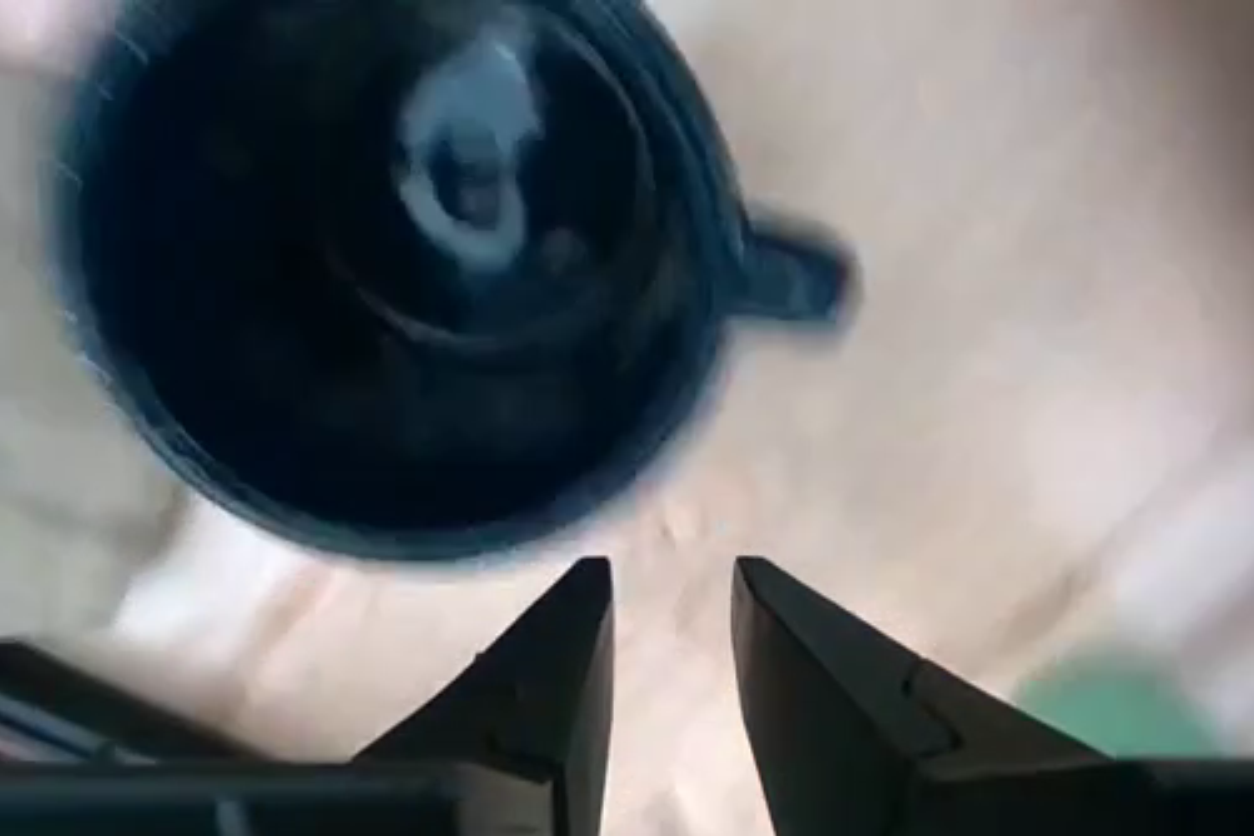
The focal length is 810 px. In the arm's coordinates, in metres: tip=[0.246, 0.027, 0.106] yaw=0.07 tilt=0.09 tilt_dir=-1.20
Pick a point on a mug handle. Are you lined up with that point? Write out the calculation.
Mug handle: pixel (799, 264)
Going straight down, the gripper lands at: (631, 348)
Offset right in the picture ≈ 0.024 m
Offset up in the picture ≈ 0.036 m
Picture right, in the arm's axes = (cos(yaw), sin(yaw)) = (cos(0.07), sin(0.07)) = (0.998, 0.070)
Picture up, in the arm's axes = (-sin(yaw), cos(yaw)) = (-0.070, 0.998)
Move = offset right × picture right + offset up × picture up = 0.024 × (0.998, 0.070) + 0.036 × (-0.070, 0.998) = (0.021, 0.038) m
Goal = tip + move = (0.246, 0.027) + (0.021, 0.038) = (0.267, 0.065) m
Length of the move = √(0.021² + 0.038²) = 0.043 m
Lined up (within 0.02 m)? 0.043 ≥ 0.02, so no
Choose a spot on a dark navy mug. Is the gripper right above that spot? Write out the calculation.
Dark navy mug: pixel (409, 121)
Going straight down, the gripper lands at: (631, 348)
Offset right in the picture ≈ -0.050 m
Offset up in the picture ≈ 0.057 m
Picture right, in the arm's axes = (cos(yaw), sin(yaw)) = (cos(0.07), sin(0.07)) = (0.998, 0.070)
Picture up, in the arm's axes = (-sin(yaw), cos(yaw)) = (-0.070, 0.998)
Move = offset right × picture right + offset up × picture up = -0.050 × (0.998, 0.070) + 0.057 × (-0.070, 0.998) = (-0.054, 0.053) m
Goal = tip + move = (0.246, 0.027) + (-0.054, 0.053) = (0.192, 0.080) m
Length of the move = √((-0.054)² + 0.053²) = 0.076 m
Lined up (within 0.02 m)? 0.076 ≥ 0.02, so no
